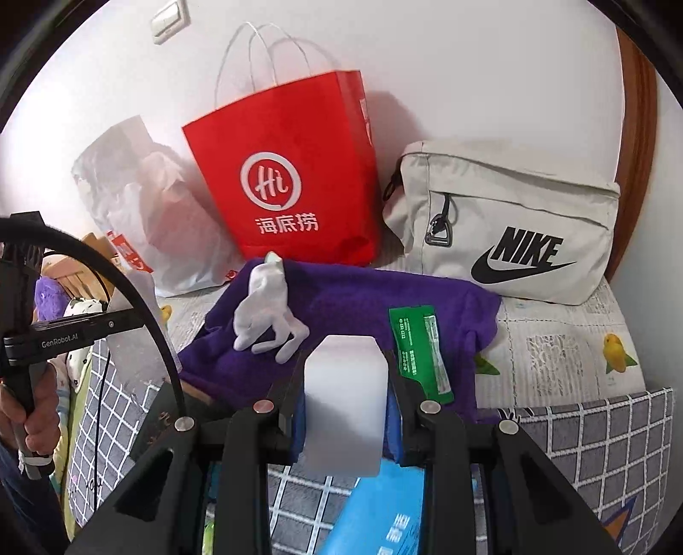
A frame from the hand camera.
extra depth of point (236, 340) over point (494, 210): 54 mm
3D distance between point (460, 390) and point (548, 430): 111 mm
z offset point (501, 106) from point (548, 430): 99 mm
